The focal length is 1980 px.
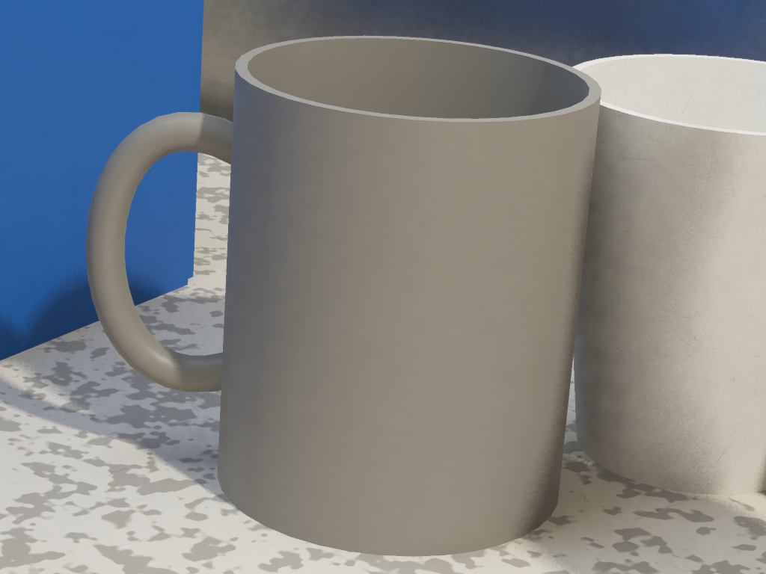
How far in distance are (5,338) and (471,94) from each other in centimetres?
16.2

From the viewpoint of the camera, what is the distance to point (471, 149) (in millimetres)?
453

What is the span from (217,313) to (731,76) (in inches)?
7.21

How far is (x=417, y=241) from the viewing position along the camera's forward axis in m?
0.46

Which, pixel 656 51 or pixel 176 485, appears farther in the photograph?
pixel 656 51

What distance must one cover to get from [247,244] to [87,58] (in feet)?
0.45

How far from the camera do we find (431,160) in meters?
0.45

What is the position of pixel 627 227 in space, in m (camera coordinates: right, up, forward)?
(0.063, 0.015, 0.509)

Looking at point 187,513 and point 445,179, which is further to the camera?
point 187,513

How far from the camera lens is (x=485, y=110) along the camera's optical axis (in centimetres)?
53.4

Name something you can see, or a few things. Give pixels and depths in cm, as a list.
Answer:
- mug (381, 286): 46.3 cm

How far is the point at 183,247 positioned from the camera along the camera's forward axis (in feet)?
2.16

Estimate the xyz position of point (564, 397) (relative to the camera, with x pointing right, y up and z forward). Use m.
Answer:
(0.046, -0.028, 0.503)

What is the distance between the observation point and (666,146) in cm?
49.4

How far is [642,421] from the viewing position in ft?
1.73

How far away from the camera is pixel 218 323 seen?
631 mm

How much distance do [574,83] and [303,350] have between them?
10.1 cm

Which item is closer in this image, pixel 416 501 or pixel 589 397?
pixel 416 501
